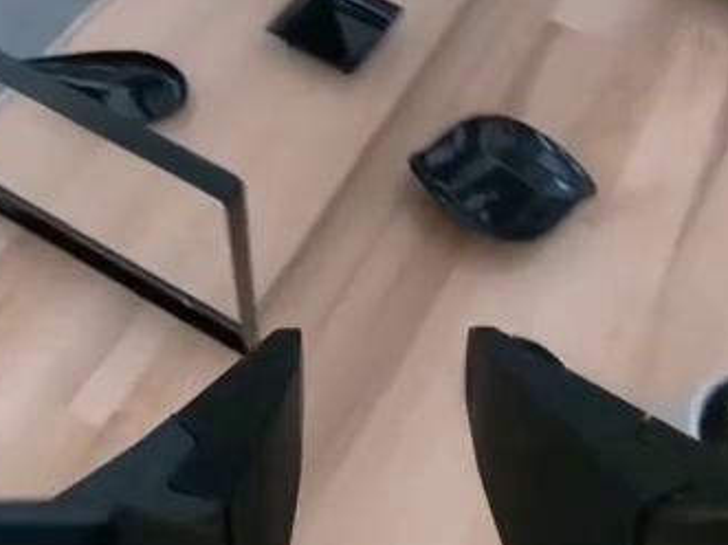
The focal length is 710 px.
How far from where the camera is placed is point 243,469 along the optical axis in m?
0.064

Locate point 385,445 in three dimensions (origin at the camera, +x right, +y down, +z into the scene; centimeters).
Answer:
(1.1, 9.0, 37.9)

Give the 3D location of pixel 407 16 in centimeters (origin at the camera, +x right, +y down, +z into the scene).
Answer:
(2.8, -16.4, 45.0)

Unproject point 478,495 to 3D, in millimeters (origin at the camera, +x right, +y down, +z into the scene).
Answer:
(58, 114, 372)

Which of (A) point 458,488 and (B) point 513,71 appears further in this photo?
(B) point 513,71

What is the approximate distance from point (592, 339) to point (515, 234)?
74mm

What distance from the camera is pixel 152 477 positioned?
6.2cm

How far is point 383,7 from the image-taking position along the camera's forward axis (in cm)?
43.5

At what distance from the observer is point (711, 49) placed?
520 mm

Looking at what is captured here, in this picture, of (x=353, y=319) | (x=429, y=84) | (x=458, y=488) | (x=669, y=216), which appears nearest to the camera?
(x=458, y=488)

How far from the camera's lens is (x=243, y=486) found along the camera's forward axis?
0.064 meters

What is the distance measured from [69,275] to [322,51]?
19.9 cm

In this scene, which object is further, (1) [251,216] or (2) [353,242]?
(2) [353,242]

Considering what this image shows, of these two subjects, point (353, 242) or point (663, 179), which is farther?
point (663, 179)

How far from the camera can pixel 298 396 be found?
91mm

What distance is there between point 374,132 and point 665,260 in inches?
7.59

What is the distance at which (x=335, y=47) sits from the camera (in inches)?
16.62

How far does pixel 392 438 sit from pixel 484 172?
0.537 ft

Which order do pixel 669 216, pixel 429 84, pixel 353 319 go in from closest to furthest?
pixel 353 319
pixel 669 216
pixel 429 84

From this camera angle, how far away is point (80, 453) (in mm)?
364

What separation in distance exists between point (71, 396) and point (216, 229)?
0.119 meters

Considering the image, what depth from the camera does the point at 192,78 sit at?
16.33 inches

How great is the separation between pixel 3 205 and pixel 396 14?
0.267 metres
